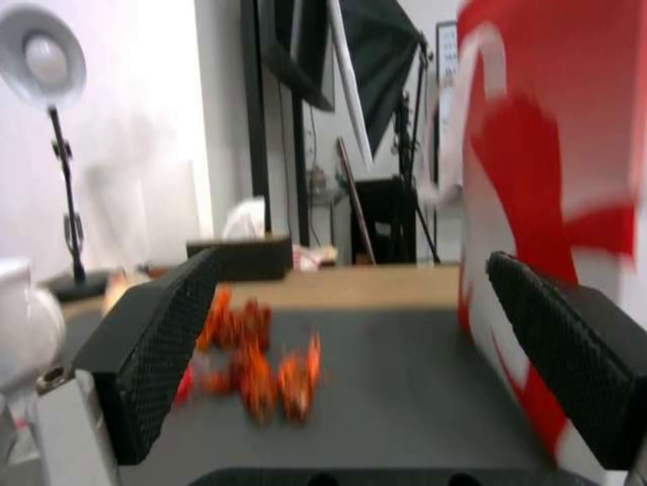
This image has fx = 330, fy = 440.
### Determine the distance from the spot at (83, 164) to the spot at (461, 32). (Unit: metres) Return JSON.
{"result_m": 1.023}

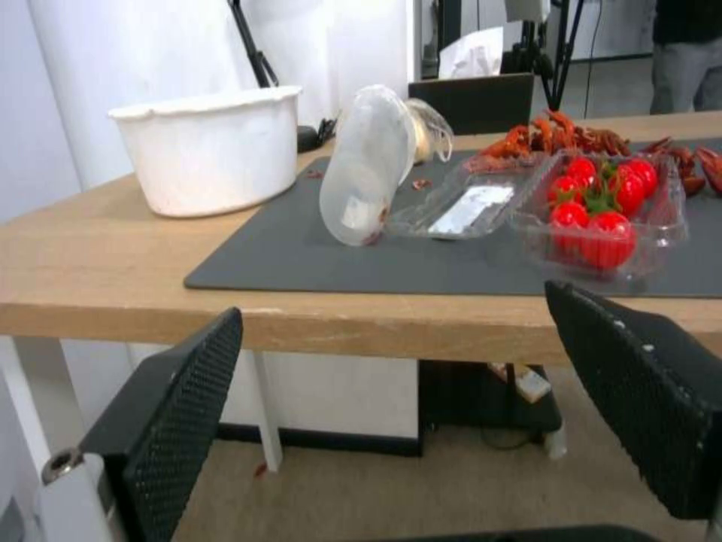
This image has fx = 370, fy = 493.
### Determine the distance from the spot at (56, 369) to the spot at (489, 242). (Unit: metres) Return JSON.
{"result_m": 0.542}

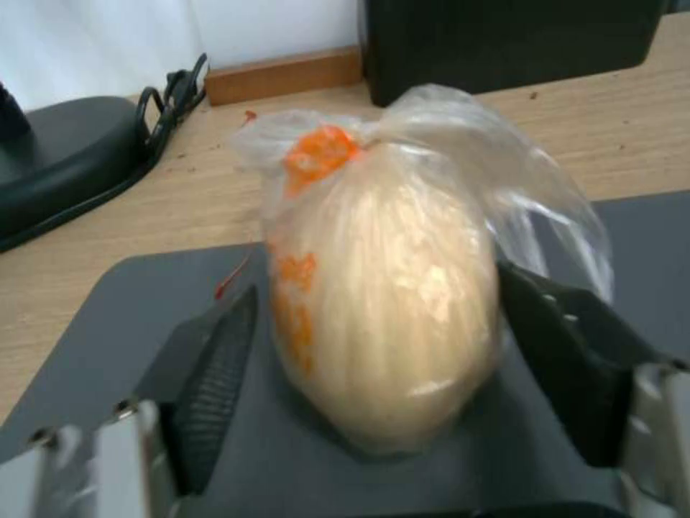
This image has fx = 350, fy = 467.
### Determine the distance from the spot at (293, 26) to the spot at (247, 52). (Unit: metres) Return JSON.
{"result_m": 0.050}

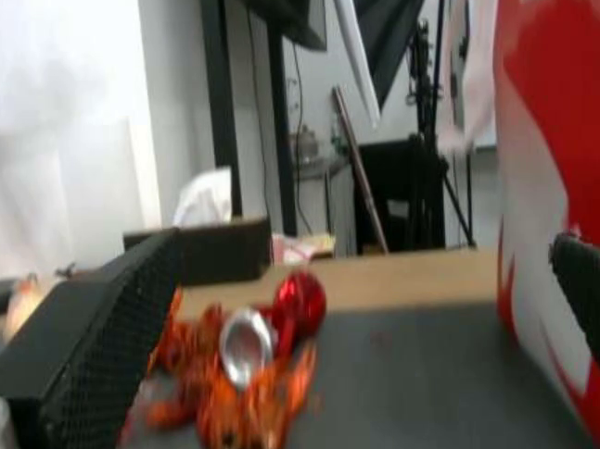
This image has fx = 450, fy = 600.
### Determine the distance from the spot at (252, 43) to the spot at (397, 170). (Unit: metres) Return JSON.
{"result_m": 1.598}

